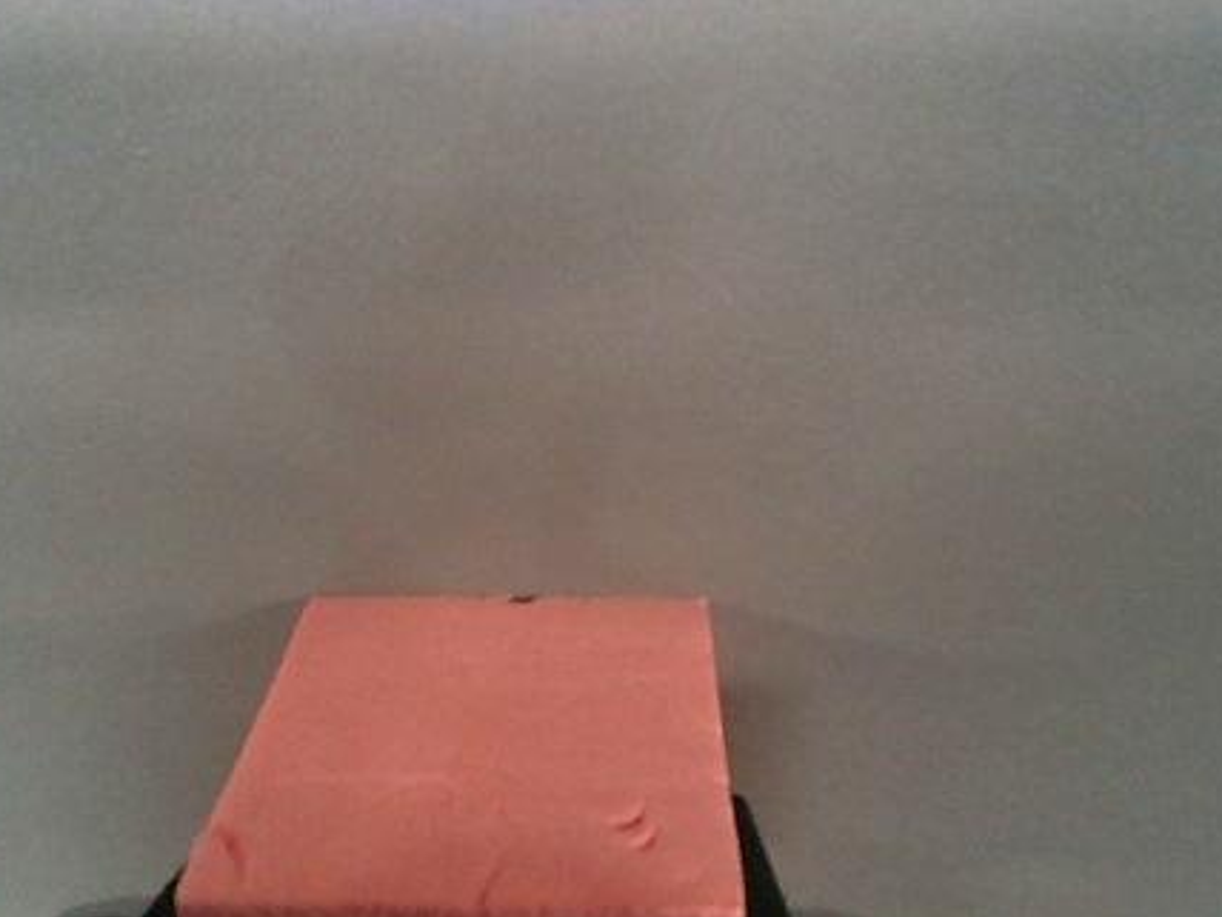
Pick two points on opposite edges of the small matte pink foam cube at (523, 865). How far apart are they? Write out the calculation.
Real size ≈ 5.8 cm
Opposite edges: (189, 865), (738, 865)
Size in pixels = 738 - 189 = 549 px
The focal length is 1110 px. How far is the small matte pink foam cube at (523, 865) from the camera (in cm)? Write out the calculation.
Depth = focal length * real size / size in pixels = 1110 * 5.8 / 549 = 11.7 cm
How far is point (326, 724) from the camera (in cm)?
13.9
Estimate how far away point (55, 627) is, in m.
0.168
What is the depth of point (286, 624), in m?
0.165
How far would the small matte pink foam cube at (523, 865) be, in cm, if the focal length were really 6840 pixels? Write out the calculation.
Depth = focal length * real size / size in pixels = 6840 * 5.8 / 549 = 72.3 cm
